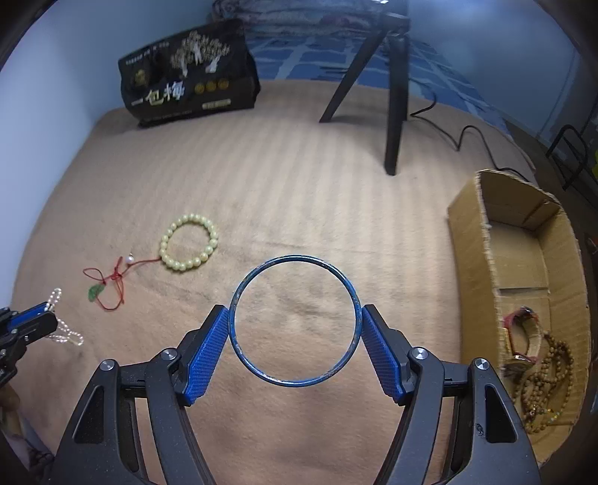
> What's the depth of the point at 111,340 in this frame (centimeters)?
15.5 centimeters
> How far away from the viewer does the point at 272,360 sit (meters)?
0.148 meters
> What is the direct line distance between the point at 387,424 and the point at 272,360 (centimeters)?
9.9 centimeters
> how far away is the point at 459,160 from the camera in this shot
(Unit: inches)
9.0 inches
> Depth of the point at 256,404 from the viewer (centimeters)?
13.4 centimeters
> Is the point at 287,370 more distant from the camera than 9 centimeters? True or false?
True
